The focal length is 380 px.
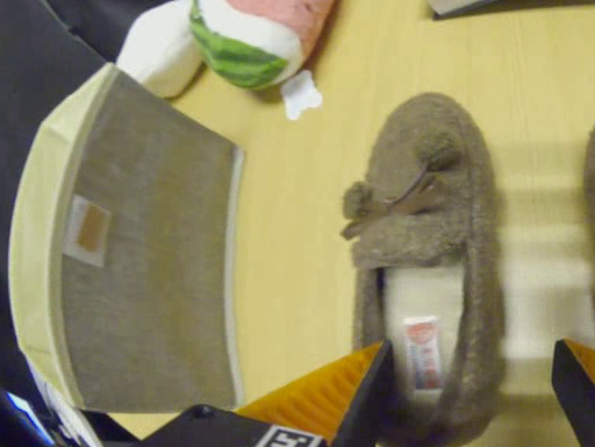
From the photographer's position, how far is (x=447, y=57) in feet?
0.916

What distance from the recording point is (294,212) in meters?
0.325

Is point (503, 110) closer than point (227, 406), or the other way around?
point (503, 110)

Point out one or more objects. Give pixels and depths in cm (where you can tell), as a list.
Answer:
- storage box [123,257]
- yellow wooden table [542,96]: 21.9 cm
- watermelon-slice plush toy [257,8]: 29.5 cm

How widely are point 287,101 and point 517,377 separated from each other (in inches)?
13.37

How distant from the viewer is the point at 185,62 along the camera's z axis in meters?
0.453

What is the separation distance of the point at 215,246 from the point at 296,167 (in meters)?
0.110

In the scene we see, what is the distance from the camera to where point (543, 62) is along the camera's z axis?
0.224 metres

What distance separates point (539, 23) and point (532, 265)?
0.813 ft

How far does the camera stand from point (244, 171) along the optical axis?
377 mm

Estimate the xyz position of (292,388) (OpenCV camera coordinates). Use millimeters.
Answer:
(-9, 64, 121)

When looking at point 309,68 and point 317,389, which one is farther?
point 309,68

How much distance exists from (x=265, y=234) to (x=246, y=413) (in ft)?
0.791

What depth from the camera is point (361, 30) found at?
353mm

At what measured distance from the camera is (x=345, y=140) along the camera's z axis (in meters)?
0.315

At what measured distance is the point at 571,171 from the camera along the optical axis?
194mm

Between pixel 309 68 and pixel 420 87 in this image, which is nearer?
pixel 420 87

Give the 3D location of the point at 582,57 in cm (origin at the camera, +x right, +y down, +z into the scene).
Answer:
(21.1, -15.4, 20.3)
